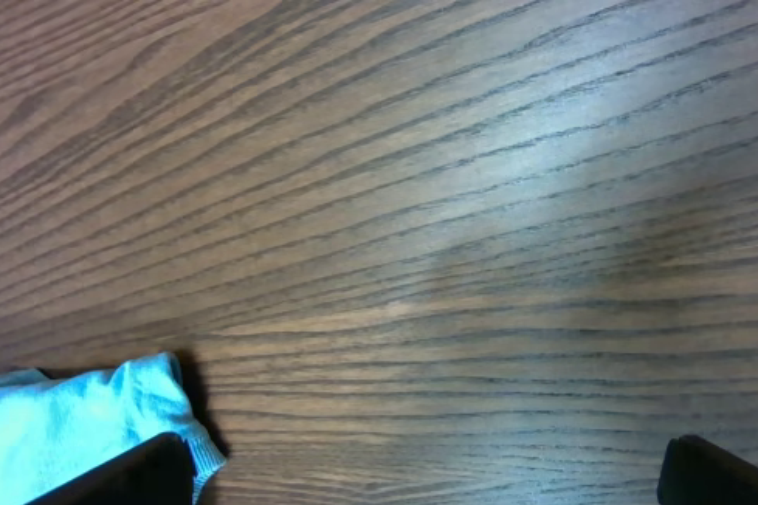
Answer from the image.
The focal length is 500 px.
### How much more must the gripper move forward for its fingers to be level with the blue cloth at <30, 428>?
The blue cloth at <30, 428> is 9.1 centimetres ahead.

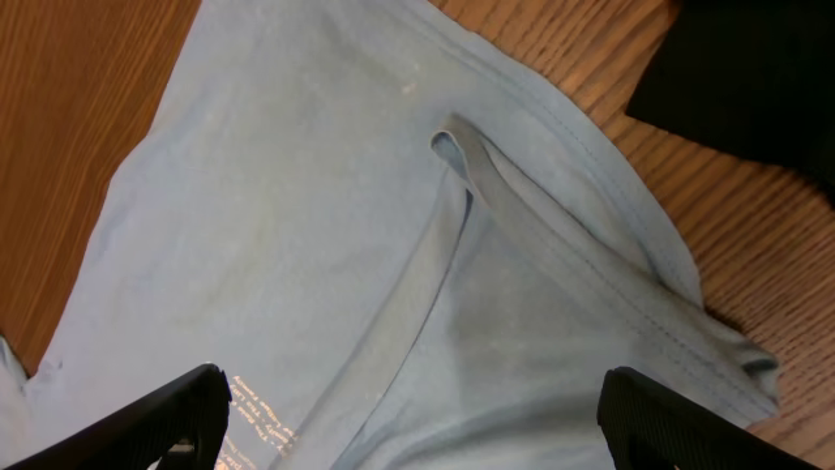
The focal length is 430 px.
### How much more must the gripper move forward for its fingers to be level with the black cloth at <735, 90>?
The black cloth at <735, 90> is 9.3 centimetres ahead.

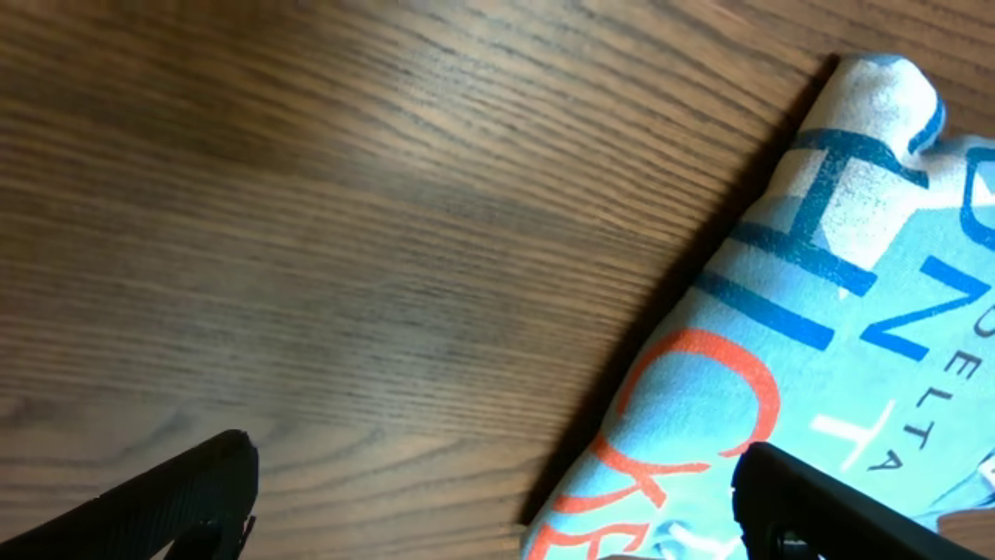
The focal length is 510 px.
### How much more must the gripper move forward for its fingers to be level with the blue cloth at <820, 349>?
The blue cloth at <820, 349> is 6.3 centimetres ahead.

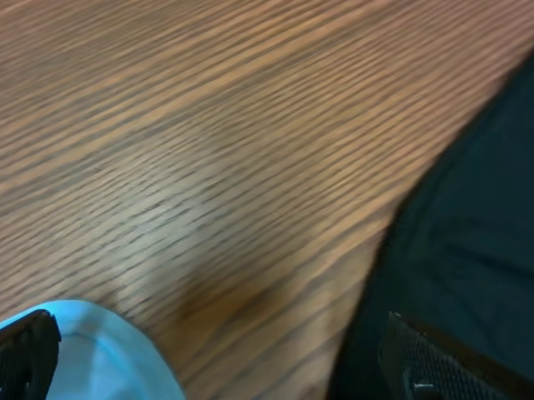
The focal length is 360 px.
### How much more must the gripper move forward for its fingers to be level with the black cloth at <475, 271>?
The black cloth at <475, 271> is 5.8 centimetres ahead.

